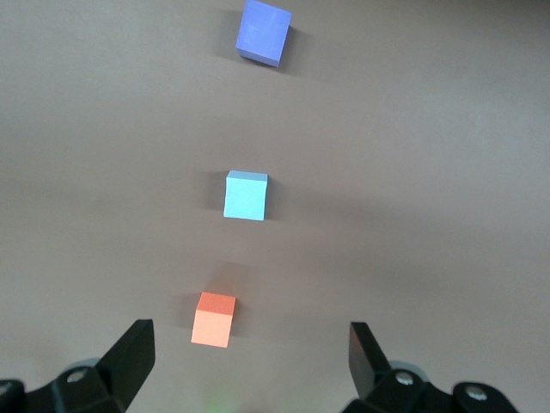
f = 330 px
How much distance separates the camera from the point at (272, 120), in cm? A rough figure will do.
51

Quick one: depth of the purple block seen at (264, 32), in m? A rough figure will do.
0.42

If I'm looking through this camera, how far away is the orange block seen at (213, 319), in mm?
539

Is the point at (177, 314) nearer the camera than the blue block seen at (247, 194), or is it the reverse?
blue block seen at (247, 194)

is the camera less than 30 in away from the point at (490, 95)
Yes

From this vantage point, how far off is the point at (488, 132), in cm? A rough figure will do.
53

